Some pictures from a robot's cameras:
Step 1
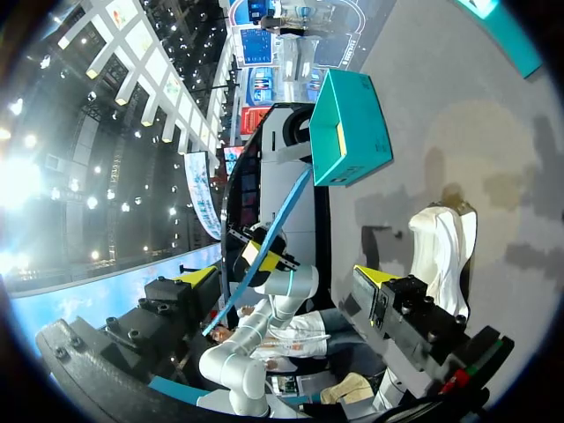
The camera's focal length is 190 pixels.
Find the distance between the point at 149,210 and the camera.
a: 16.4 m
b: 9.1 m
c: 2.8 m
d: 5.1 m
d
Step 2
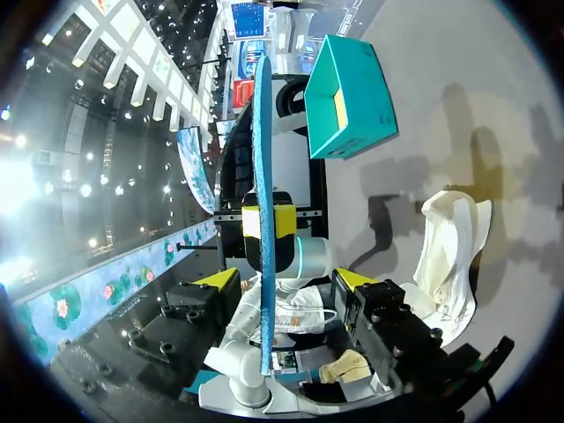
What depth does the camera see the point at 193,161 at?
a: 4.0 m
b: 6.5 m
b
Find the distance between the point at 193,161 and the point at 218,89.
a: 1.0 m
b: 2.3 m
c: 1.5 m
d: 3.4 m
d
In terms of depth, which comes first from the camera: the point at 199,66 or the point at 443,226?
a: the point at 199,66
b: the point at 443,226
b
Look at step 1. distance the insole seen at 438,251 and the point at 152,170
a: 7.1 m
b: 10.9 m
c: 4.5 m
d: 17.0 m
a
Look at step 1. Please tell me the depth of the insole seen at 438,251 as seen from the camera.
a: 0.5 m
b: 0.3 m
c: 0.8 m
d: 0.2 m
d
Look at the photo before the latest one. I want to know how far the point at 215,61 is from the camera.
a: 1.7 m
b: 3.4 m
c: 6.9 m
c
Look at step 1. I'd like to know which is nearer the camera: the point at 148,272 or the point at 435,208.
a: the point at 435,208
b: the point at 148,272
a
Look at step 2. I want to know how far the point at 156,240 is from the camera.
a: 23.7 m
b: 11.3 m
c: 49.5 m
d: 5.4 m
d
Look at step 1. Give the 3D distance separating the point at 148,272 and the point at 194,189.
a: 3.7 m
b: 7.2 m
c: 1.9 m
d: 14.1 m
a
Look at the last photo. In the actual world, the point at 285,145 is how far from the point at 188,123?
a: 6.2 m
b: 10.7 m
a
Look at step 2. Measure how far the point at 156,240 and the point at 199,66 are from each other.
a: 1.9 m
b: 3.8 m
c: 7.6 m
c
